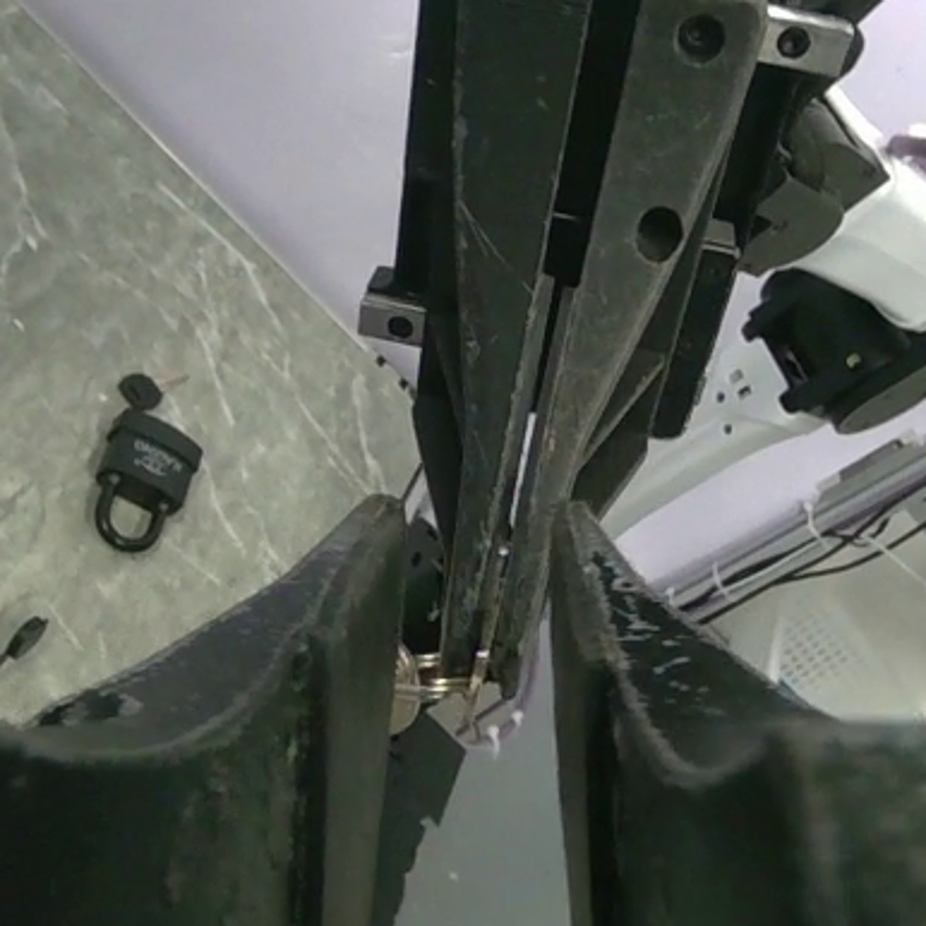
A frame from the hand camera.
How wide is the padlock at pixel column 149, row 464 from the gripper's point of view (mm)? approximately 53 mm
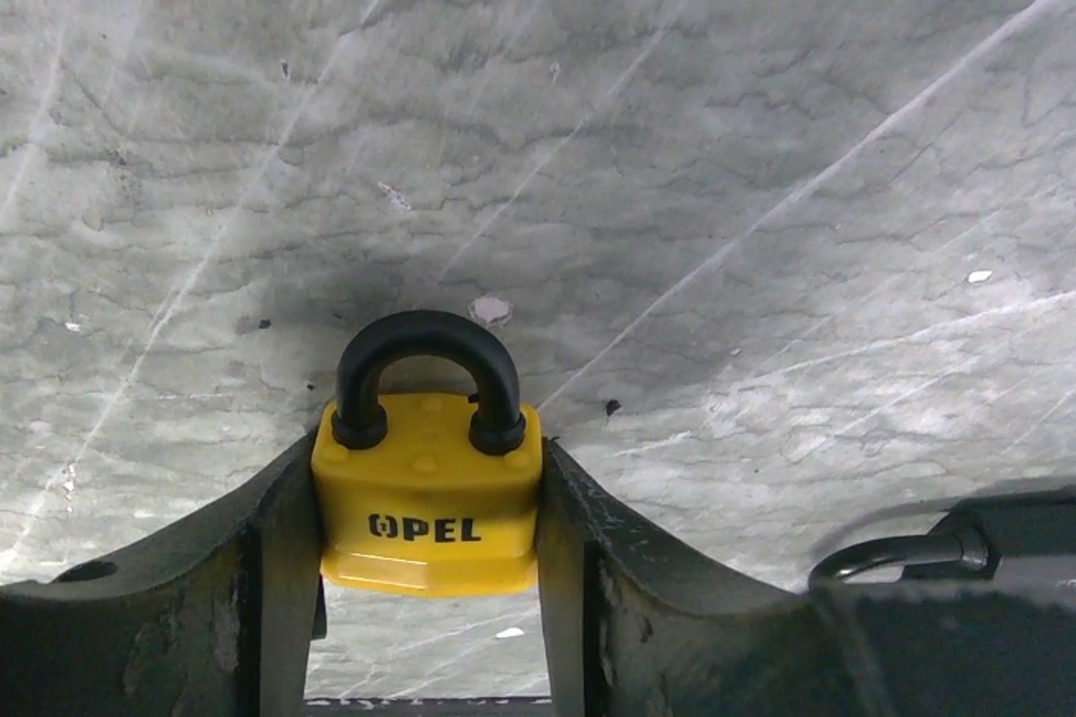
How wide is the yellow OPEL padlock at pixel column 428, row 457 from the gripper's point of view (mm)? approximately 43 mm
